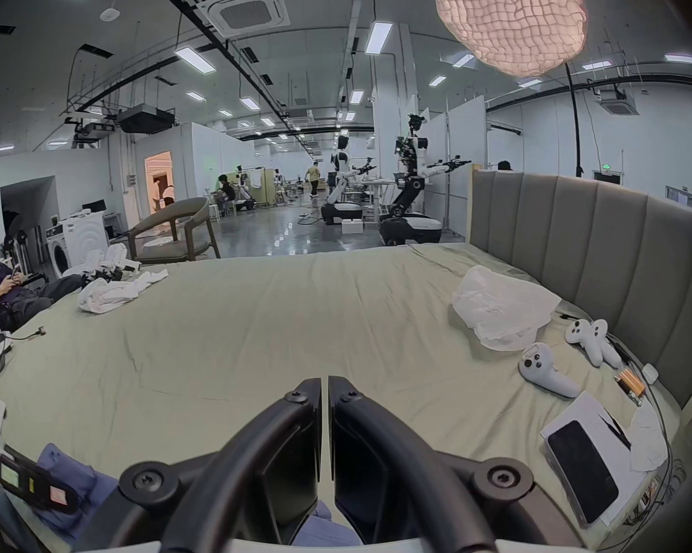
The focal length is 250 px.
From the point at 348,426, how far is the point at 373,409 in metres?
0.010

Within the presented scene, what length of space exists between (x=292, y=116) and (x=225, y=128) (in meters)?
2.220

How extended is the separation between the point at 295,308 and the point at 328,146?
24.383 feet

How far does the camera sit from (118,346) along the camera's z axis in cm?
40.5

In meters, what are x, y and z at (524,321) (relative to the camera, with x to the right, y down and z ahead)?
(0.374, 0.095, 0.425)

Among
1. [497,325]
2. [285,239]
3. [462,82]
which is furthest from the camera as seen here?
[462,82]

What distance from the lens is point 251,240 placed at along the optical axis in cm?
369.1

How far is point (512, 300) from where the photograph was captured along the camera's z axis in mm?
466

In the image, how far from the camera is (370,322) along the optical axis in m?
0.537

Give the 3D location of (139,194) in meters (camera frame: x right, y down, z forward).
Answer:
(-6.355, -2.570, 5.550)

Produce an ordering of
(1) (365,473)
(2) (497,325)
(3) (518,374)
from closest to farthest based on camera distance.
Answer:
(1) (365,473) < (3) (518,374) < (2) (497,325)

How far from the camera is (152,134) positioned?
503.8cm

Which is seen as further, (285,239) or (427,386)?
(285,239)

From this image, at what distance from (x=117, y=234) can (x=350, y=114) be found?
8094 millimetres

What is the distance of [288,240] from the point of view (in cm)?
348.2

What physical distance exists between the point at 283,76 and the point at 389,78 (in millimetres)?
3452

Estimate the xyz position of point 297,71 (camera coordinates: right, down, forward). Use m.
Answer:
(-1.348, -6.225, 5.664)

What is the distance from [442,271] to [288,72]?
8.141 metres

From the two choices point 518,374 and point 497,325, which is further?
point 497,325

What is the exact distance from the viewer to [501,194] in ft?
2.654

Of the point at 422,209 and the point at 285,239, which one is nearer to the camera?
the point at 285,239

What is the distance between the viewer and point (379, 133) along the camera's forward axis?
5.323 m

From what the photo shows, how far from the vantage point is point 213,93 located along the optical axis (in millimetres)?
5390
